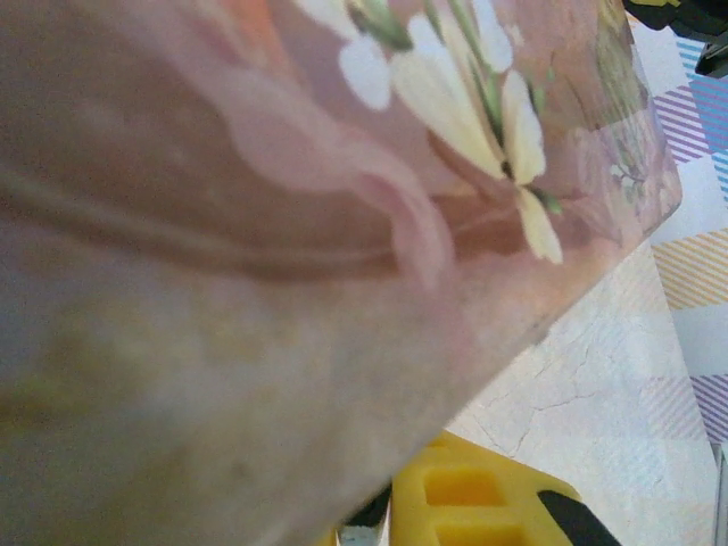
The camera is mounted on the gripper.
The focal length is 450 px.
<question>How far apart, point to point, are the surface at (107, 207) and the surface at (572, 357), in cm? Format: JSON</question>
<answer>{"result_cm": 28}</answer>
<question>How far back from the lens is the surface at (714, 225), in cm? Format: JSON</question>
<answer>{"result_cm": 52}</answer>
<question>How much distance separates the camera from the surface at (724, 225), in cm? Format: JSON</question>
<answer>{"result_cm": 52}</answer>
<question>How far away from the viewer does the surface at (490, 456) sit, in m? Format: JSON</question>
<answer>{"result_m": 0.07}</answer>
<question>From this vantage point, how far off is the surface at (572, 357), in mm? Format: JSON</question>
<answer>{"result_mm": 271}</answer>
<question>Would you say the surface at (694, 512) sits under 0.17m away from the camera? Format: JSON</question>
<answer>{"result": false}</answer>
